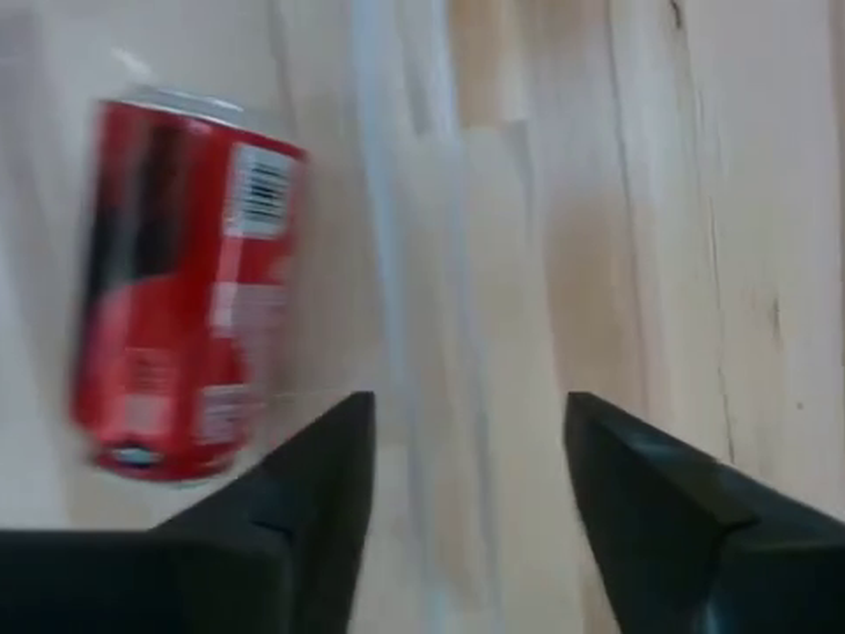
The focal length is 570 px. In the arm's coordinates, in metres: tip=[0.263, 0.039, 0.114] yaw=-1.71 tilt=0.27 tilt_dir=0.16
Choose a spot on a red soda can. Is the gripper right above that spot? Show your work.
Red soda can: pixel (178, 289)
Where the gripper would land: (464, 334)
Offset right in the picture ≈ -0.081 m
Offset up in the picture ≈ 0.021 m
Picture right, in the arm's axes = (cos(yaw), sin(yaw)) = (cos(-1.71), sin(-1.71)) = (-0.139, -0.990)
Picture up, in the arm's axes = (-sin(yaw), cos(yaw)) = (0.990, -0.139)
Move = offset right · picture right + offset up · picture up = -0.081 · (-0.139, -0.990) + 0.021 · (0.990, -0.139) = (0.032, 0.077) m
New position = tip + move = (0.263, 0.039) + (0.032, 0.077) = (0.295, 0.116) m
Distance to move = √(0.032² + 0.077²) = 0.083 m
Lined up (within 0.02 m)? 0.083 ≥ 0.02, so no
